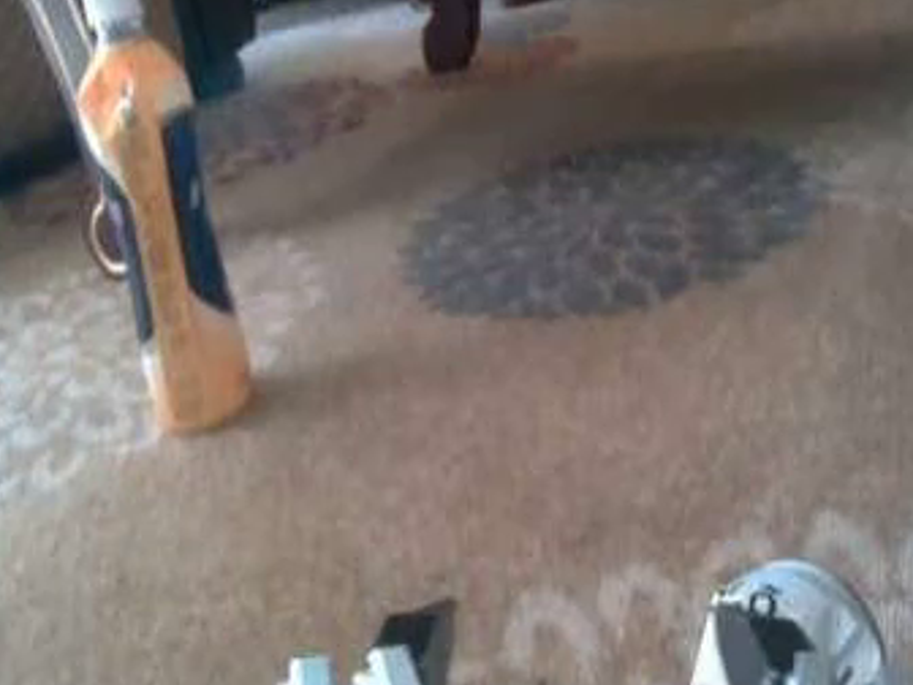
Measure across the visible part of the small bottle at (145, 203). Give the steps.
Actual size ~ 5.4 cm
Endpoints: (111, 211), (201, 192)
Size in pixels = sqrt((201 - 111)**2 + (211 - 192)**2) = 92 px
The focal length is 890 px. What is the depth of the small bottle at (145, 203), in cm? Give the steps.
Depth = focal length * actual size / size in pixels = 890 * 5.4 / 92 = 52.2 cm
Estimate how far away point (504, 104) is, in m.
1.15
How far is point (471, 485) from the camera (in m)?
0.47
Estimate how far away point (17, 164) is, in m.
1.29
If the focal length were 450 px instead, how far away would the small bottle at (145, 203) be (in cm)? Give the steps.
Depth = focal length * actual size / size in pixels = 450 * 5.4 / 92 = 26.4 cm
